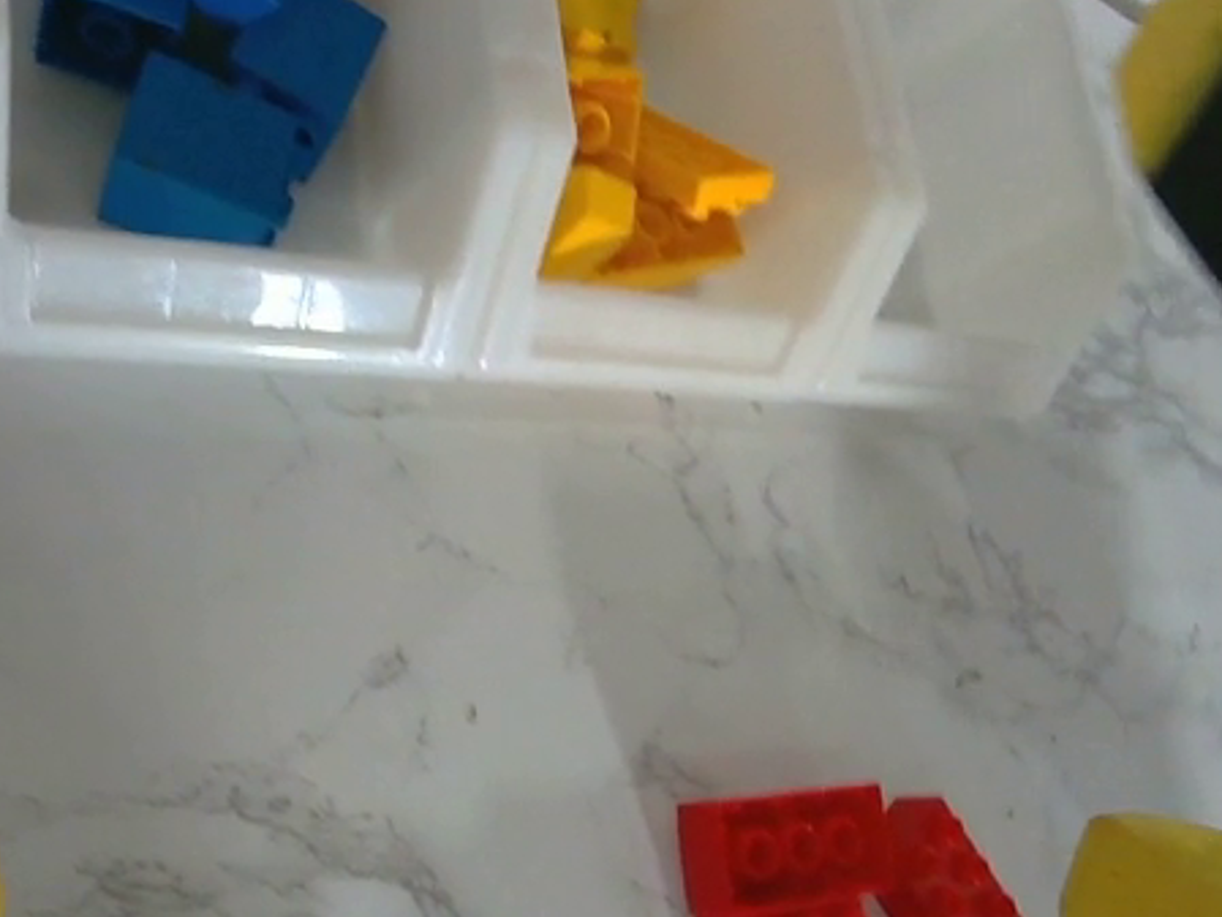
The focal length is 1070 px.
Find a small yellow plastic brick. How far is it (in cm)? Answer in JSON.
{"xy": [689, 170], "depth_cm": 31.2}
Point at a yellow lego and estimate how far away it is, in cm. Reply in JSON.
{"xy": [670, 251], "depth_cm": 33.5}
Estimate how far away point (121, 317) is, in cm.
23.4
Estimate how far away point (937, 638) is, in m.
0.386
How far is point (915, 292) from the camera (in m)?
0.425
